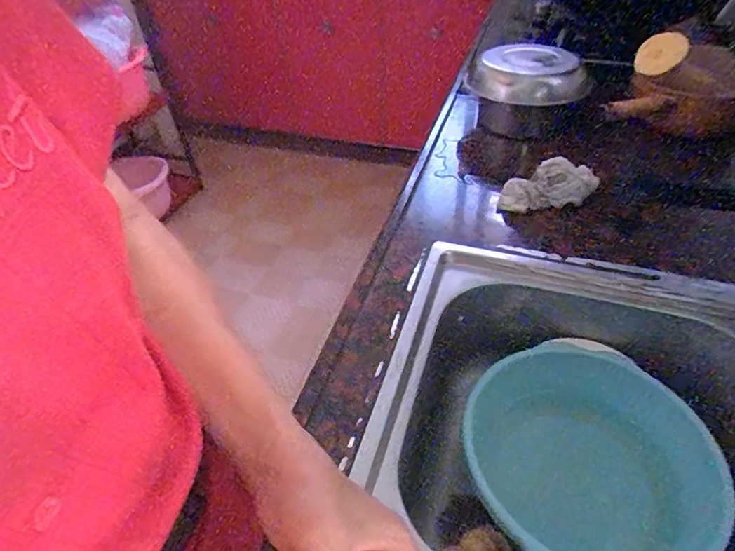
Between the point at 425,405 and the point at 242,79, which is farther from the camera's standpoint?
the point at 242,79

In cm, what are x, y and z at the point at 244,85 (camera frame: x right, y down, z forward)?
(-48.7, -75.3, 192.6)

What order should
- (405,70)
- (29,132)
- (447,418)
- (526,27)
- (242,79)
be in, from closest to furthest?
1. (29,132)
2. (447,418)
3. (526,27)
4. (405,70)
5. (242,79)

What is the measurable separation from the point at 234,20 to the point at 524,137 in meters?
1.53

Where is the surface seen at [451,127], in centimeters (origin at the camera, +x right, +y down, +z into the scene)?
(16.5, -29.3, 96.0)

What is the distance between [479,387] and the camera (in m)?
0.60

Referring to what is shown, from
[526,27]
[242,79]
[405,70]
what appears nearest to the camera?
[526,27]

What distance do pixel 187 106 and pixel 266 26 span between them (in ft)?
1.41

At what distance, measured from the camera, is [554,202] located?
0.68 meters

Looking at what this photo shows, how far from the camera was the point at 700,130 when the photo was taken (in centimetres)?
58.3

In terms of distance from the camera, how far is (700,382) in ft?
1.80

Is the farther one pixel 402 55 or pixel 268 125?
pixel 268 125

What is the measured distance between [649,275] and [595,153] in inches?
10.38

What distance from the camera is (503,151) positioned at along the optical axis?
88.7cm

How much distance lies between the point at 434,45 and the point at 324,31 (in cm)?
53.7

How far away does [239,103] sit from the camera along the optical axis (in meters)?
1.94

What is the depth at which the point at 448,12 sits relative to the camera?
1442mm

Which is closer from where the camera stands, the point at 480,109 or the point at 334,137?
the point at 480,109

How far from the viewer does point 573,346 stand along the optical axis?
0.61 m

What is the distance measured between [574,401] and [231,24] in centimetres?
190.4

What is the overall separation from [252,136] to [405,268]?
157.8 centimetres

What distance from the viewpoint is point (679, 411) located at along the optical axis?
53.7 cm

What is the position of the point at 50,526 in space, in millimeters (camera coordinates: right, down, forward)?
(-129, 102, 198)
